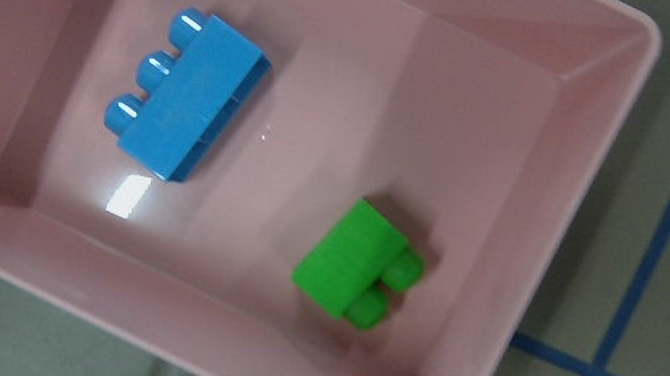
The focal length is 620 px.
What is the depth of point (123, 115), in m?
0.361
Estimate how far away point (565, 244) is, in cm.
38.8
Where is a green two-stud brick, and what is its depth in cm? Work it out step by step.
Position in the image: (363, 254)
Opposite edges: (324, 308), (397, 230)
Size in pixels = sqrt((397 - 324)^2 + (308 - 230)^2) = 107 px
Physical size: about 6.2 cm
Distance from the camera = focal length * physical size / size in pixels = 620 * 6.2 / 107 = 35.9 cm
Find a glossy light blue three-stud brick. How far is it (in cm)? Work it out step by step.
Position in the image: (198, 88)
Opposite edges: (135, 158), (232, 29)
Size in pixels = sqrt((232 - 135)^2 + (158 - 29)^2) = 161 px
Physical size: about 9.3 cm
Distance from the camera = focal length * physical size / size in pixels = 620 * 9.3 / 161 = 35.8 cm
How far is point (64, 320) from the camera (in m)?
0.404
